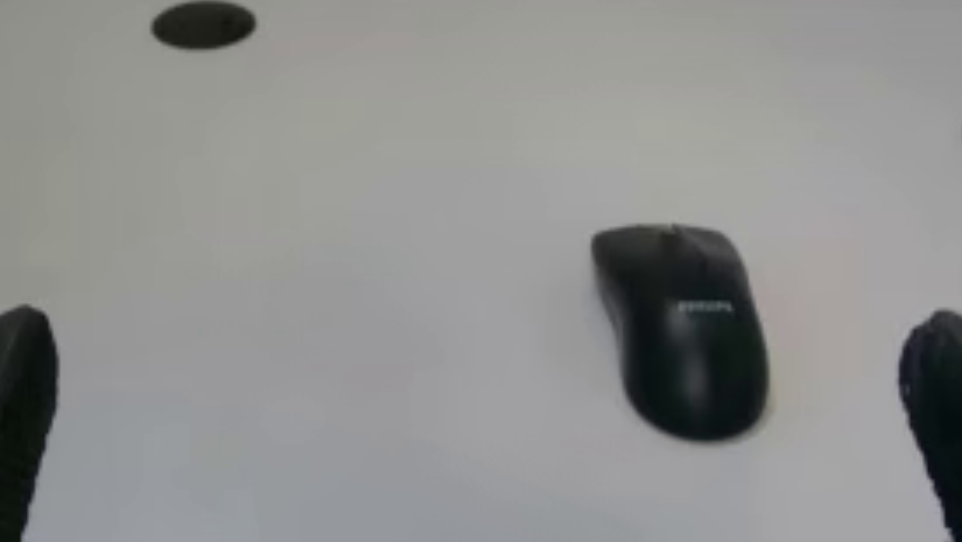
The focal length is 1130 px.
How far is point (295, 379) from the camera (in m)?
0.437
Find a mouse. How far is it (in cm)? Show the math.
Pixel: (673, 274)
Edge pixels: (621, 346), (754, 313)
Size in pixels = √((754 − 621)² + (346 − 313)²) = 137 px
True size ≈ 5.0 cm
Depth = focal length × true size ÷ size in pixels = 1130 × 5.0 ÷ 137 = 41.2 cm
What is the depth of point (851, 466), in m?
0.410
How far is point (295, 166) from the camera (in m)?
0.543
